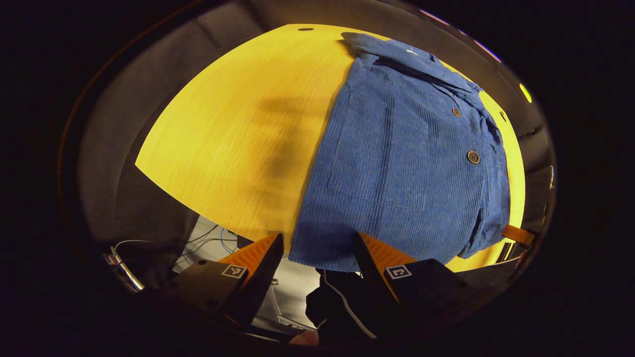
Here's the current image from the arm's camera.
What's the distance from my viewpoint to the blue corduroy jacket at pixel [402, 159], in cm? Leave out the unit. 16.1
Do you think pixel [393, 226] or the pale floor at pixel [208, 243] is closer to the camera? pixel [393, 226]
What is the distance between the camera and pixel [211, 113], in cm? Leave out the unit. 18.7
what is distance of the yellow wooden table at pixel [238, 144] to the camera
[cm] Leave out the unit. 17.6
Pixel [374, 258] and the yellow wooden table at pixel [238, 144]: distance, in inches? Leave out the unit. 7.8
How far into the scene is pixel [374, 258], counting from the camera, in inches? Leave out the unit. 3.9
